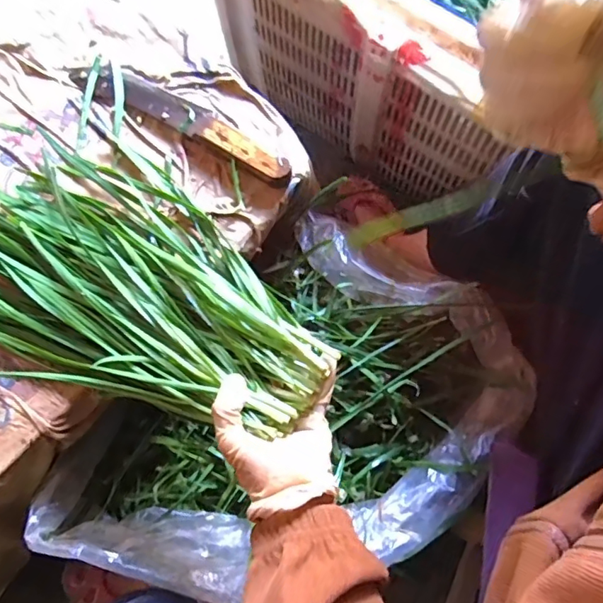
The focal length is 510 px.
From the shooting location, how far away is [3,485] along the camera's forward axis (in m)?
0.47

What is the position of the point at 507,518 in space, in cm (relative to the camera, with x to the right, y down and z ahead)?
(20.9, 22.1, 51.2)

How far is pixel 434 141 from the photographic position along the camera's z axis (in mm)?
693

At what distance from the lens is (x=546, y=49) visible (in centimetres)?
23.1

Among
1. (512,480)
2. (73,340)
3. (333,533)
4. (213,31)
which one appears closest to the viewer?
(333,533)

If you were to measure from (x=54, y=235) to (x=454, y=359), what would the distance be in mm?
466

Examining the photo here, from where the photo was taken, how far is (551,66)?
235 millimetres

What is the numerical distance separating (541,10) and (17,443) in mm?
501

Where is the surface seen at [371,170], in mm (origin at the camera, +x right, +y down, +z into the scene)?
(115, -213, 862)

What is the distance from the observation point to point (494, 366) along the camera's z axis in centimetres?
60.5

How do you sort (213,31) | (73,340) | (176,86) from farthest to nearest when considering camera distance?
(213,31), (176,86), (73,340)

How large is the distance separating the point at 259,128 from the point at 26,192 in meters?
0.25

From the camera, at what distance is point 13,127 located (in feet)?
1.89

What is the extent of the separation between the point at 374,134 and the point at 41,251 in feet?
1.58

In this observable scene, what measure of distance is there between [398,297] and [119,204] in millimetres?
323

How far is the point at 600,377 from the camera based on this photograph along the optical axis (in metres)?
0.43

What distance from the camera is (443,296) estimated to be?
0.59 m

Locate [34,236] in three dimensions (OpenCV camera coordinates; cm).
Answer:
(-26.7, -6.4, 51.4)

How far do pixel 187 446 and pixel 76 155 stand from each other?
345 mm

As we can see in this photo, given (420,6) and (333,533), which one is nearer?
(333,533)

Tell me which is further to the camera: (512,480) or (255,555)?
(512,480)

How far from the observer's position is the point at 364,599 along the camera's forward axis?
320 mm

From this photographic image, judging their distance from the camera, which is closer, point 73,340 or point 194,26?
point 73,340
